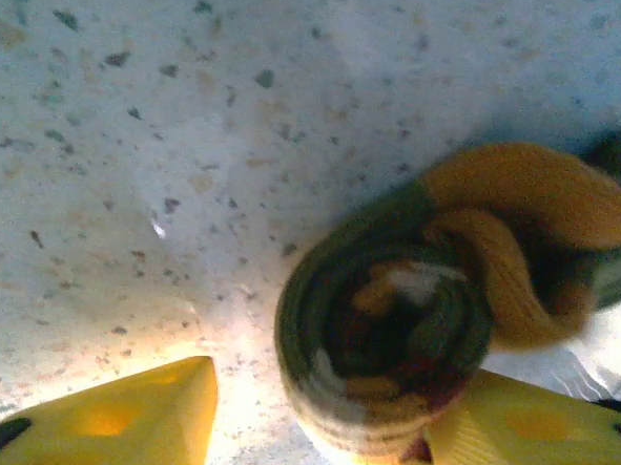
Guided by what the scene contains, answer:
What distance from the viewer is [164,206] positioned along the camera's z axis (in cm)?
6.8

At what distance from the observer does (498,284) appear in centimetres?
7.6

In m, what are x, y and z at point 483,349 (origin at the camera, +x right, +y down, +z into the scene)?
(0.032, 0.021, 0.075)

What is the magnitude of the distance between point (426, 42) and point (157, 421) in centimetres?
7.2

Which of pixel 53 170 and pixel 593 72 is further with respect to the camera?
pixel 593 72

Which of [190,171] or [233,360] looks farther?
[233,360]

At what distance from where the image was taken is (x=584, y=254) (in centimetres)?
8.5

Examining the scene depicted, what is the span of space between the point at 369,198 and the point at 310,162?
0.059ft

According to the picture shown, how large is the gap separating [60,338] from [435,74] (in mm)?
87

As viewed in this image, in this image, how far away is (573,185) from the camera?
0.254 feet

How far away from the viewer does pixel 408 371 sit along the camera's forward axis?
0.248 feet

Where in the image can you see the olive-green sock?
(387, 334)

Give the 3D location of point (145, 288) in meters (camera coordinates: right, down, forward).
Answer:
(-0.032, 0.011, 0.080)

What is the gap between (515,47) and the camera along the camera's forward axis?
0.225 feet

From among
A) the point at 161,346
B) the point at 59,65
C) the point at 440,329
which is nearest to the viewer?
the point at 59,65

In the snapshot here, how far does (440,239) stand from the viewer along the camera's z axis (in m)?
0.081

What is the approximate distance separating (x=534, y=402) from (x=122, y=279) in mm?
77

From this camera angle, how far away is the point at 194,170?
65mm
